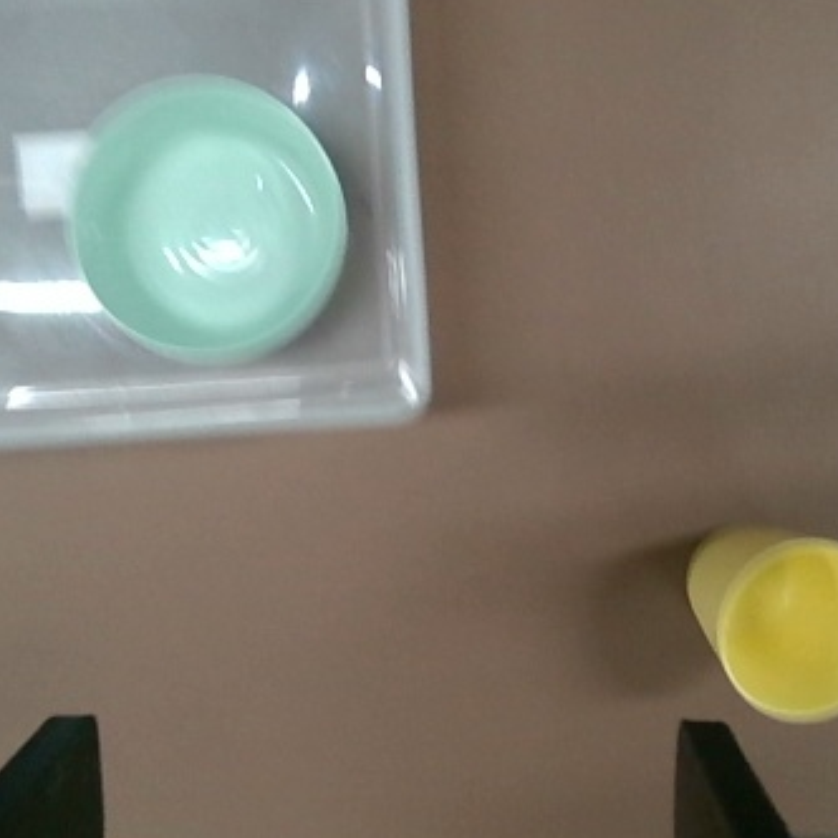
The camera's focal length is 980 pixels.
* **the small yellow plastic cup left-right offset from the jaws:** 18 centimeters right
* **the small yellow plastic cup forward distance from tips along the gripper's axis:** 30 centimeters
